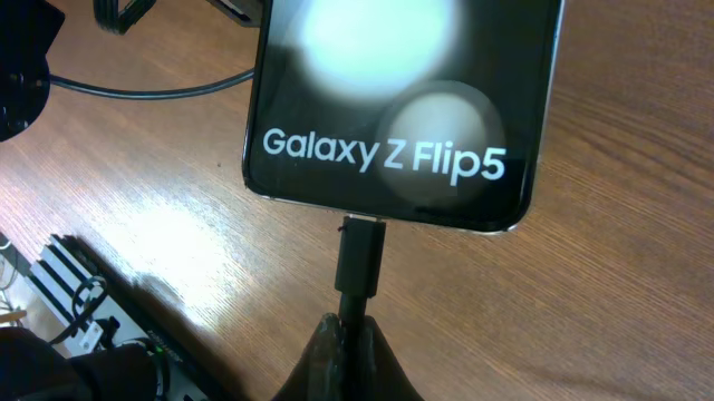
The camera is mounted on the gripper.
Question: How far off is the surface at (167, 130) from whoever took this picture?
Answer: 396 mm or so.

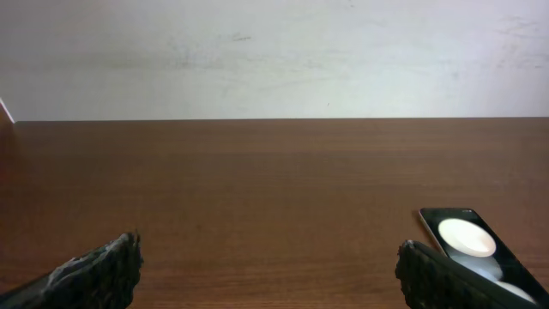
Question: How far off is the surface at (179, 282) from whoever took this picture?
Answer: 274 mm or so.

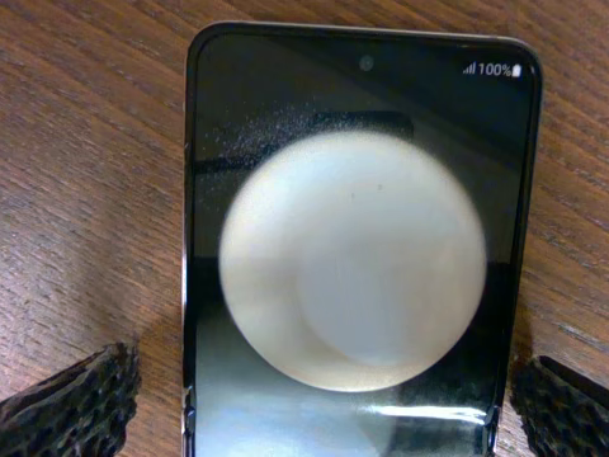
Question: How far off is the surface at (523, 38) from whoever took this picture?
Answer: 89 mm or so.

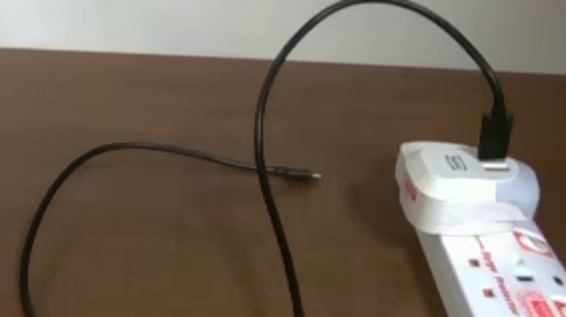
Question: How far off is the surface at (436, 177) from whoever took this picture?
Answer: 369 mm or so.

